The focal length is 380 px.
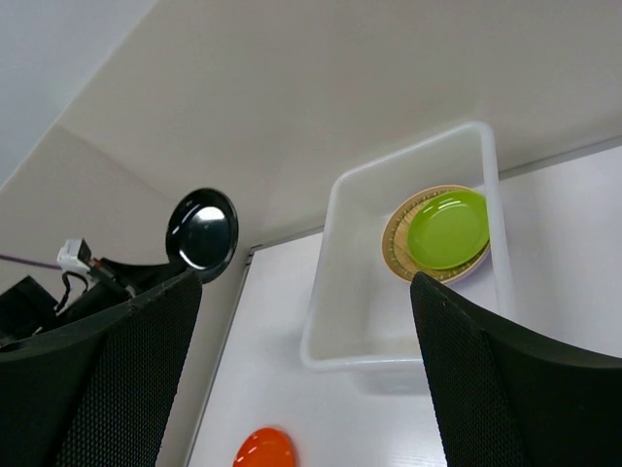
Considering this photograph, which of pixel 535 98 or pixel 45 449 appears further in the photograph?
pixel 535 98

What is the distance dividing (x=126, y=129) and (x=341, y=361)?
62.6 cm

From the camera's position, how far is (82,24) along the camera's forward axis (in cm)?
61.8

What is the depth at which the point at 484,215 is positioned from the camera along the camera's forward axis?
0.600 meters

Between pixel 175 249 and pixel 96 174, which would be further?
pixel 96 174

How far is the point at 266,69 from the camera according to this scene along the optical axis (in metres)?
0.602

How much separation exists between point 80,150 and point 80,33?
0.912 feet

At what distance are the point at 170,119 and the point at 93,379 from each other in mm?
733

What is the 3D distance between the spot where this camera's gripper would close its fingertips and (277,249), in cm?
86.0

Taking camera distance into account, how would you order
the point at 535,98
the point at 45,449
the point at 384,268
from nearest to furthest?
1. the point at 45,449
2. the point at 535,98
3. the point at 384,268

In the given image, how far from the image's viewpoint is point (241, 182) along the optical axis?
2.816 feet

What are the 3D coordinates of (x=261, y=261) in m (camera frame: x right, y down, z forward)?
(-0.154, 0.081, 1.019)

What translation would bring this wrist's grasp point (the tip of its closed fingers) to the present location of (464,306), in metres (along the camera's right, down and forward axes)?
(0.046, 0.002, -0.045)

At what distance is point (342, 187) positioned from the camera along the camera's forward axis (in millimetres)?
755

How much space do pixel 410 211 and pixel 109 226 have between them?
649mm

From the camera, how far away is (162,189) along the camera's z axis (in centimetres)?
93.1

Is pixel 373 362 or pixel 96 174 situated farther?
pixel 96 174

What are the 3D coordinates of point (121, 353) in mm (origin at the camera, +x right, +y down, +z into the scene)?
(-48, 30, 92)

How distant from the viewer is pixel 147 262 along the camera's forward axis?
88.8 cm

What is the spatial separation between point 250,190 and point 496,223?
1.807ft

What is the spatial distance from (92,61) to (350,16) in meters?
0.473

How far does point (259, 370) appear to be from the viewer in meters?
0.804

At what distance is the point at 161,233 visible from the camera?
36.76 inches

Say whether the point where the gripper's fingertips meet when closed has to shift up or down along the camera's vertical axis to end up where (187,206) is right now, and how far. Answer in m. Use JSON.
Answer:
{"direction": "up", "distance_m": 0.056}

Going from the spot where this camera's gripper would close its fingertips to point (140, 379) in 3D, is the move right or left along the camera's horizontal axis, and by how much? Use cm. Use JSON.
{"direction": "left", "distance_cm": 4.2}

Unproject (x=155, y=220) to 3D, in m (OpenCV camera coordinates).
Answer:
(-0.401, -0.025, 0.930)

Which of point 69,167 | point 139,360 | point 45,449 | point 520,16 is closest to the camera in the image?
point 45,449
